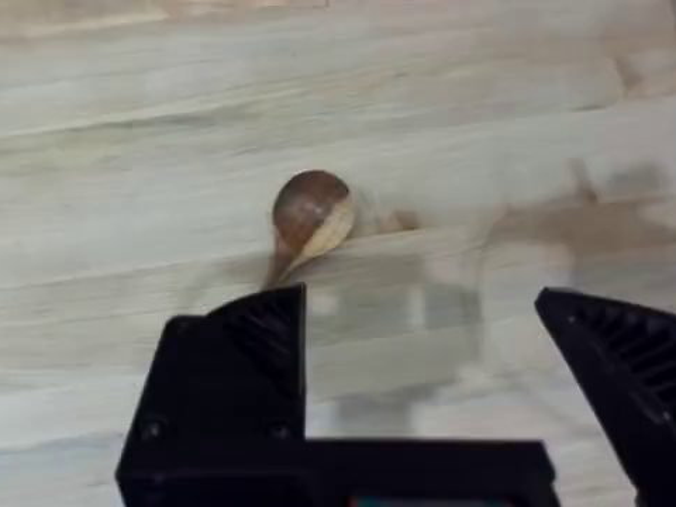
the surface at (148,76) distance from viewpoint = 18.6 in
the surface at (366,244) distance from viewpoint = 18.5 in
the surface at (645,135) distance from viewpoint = 19.4 in
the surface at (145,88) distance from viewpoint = 18.6 in
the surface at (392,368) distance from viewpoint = 18.1 in
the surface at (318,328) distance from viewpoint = 18.1 in
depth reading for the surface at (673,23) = 19.9 in
